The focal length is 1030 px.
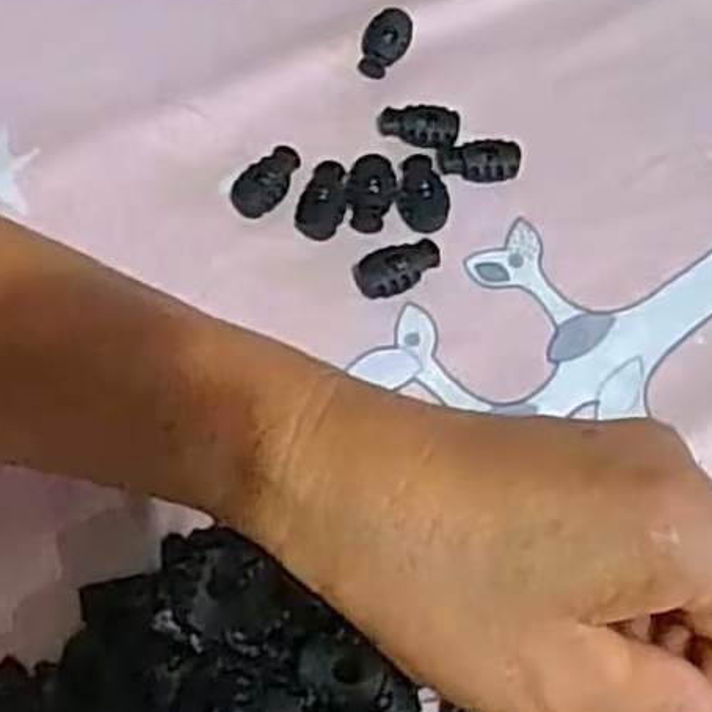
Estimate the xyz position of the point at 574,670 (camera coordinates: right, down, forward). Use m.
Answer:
(0.047, 0.067, 0.228)

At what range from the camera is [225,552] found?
299mm

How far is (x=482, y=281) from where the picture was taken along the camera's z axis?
13.89 inches

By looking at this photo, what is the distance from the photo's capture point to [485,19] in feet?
1.314

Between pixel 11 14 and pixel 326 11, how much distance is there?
0.125 m

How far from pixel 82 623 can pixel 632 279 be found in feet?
0.668

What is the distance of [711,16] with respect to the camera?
40.6 cm

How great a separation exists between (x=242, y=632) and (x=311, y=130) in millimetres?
180

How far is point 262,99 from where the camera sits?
383 mm

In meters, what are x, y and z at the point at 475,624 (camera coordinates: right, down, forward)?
(0.025, 0.055, 0.222)

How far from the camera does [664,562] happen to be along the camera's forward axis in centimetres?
21.9

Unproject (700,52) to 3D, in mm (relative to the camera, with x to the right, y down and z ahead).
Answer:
(140, -123, 400)

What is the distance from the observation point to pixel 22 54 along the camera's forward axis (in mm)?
394

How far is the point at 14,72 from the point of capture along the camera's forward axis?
38.9 cm

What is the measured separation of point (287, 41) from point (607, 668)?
0.266 metres

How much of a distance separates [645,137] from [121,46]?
8.11 inches

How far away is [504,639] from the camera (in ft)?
0.728
